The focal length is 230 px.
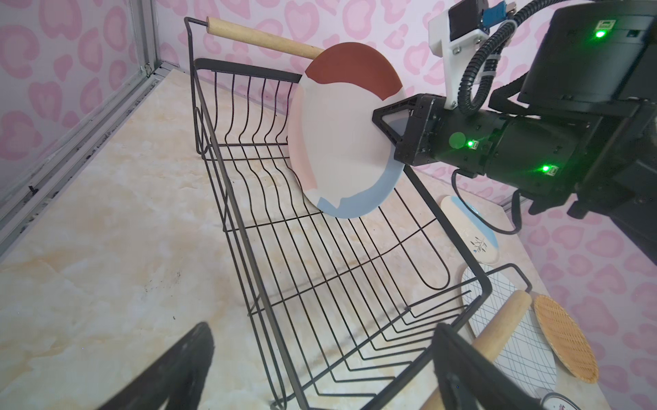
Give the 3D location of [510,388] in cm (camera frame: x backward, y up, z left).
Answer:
(-6.1, -4.6, -5.1)

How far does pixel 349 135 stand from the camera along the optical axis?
35.4 centimetres

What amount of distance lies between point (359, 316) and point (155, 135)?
461mm

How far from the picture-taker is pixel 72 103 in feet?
1.267

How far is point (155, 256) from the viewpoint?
310 millimetres

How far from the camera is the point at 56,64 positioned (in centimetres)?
34.2

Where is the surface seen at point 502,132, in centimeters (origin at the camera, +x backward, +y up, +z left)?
(-19.9, 5.9, -15.9)

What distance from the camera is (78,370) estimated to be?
0.230 meters

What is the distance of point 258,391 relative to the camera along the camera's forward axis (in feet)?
0.917

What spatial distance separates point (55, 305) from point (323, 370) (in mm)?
321

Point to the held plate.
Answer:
[341,142]

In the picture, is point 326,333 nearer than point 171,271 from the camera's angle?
No

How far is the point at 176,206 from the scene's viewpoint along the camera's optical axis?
357 millimetres

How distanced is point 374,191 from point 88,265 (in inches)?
14.89

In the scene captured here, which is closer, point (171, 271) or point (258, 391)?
point (258, 391)

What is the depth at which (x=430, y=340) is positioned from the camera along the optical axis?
1.349ft

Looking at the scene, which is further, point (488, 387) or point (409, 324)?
point (409, 324)

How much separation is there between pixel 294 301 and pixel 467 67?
0.337m
